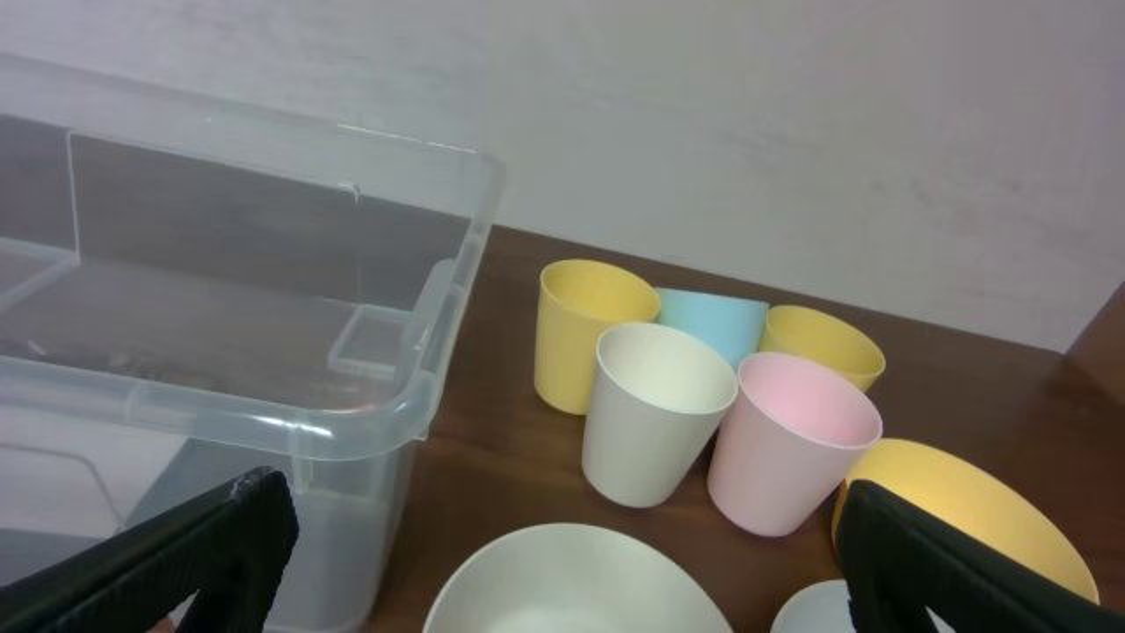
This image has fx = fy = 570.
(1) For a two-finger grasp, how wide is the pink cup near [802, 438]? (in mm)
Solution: 64 mm
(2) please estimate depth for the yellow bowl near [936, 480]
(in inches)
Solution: 13.4 in
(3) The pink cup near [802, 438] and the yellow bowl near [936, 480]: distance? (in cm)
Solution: 13.9 cm
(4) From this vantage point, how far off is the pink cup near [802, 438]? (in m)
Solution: 0.270 m
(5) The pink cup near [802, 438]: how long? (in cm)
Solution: 9.9 cm
